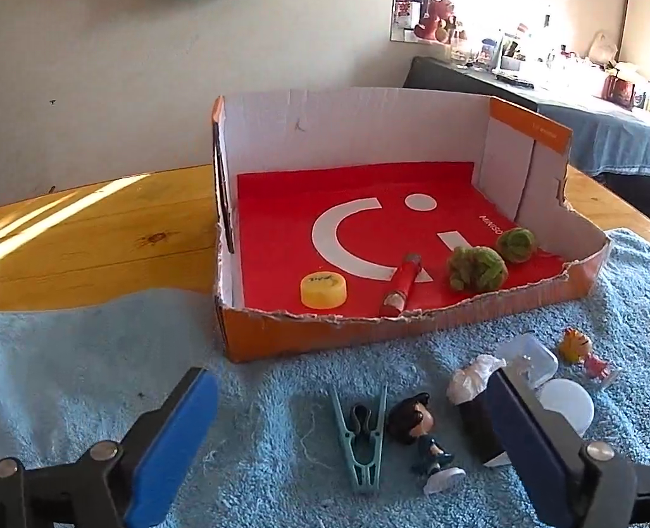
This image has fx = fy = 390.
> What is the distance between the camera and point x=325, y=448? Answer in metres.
Estimated at 0.174 metres.
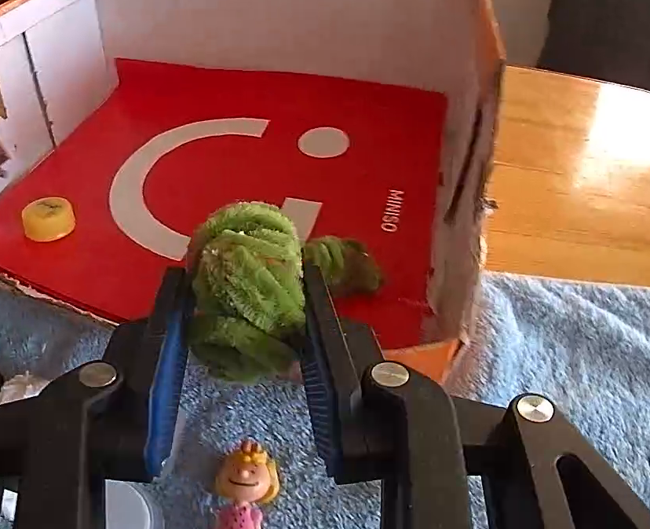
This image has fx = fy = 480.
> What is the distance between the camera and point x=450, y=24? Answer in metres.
Estimated at 0.259 metres.
